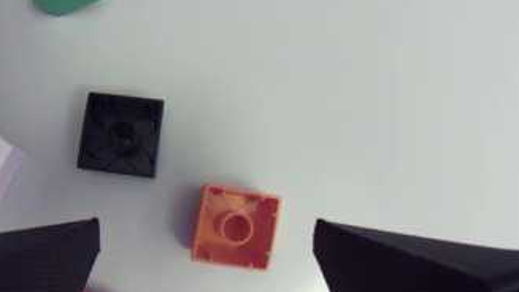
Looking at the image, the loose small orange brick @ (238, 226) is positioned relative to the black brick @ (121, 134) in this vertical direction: down.
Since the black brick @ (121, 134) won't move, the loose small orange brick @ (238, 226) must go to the left in the image to meet it.
